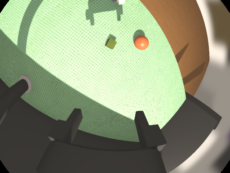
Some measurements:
Operator: fingertips to the bulb at (119, 1), forward component along the approach axis only? In centimetres, please. Format: JSON
Robot: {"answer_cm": 23.4}
Operator: gripper pushed 20 cm where it points... still short of the ball at (141, 42)? Format: JSON
Robot: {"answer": true}
Operator: What's the remaining forward stroke to the block at (110, 43)? In centimetres, please. Format: JSON
Robot: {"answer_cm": 23.4}
